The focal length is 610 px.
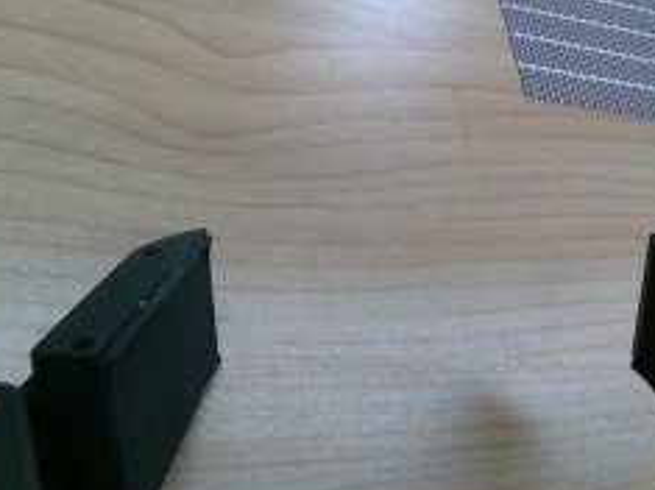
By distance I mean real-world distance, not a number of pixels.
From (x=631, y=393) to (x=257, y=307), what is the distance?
3.06 inches

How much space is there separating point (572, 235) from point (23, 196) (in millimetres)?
115

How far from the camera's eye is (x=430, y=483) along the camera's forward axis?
10.4cm

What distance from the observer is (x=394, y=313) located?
0.119 metres

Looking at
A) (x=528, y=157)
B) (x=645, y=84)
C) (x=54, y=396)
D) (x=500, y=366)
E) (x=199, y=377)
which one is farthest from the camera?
(x=645, y=84)

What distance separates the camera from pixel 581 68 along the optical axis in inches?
6.69

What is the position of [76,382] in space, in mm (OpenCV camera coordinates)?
(-26, 14, 65)

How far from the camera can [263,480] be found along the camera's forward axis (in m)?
0.099

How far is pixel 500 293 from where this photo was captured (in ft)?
0.413

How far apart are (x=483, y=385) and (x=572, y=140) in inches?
2.97

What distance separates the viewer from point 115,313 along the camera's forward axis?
0.071m

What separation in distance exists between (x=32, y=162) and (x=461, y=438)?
9.6 centimetres

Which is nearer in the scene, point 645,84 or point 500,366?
point 500,366

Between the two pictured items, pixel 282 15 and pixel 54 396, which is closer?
pixel 54 396

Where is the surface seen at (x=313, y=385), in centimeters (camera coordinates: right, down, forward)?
(-0.2, 2.5, 10.8)

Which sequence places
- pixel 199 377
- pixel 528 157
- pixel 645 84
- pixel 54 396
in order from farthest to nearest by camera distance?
pixel 645 84 > pixel 528 157 > pixel 199 377 > pixel 54 396

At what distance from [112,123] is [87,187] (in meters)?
0.016

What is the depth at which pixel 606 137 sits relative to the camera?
15.7cm

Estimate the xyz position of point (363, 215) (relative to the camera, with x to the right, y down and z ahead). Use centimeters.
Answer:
(0.8, -0.6, 12.9)

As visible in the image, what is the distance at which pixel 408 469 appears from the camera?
104mm

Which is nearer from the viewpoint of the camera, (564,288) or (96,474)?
(96,474)

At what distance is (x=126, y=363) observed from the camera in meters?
0.067

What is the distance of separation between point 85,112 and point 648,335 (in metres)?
0.114
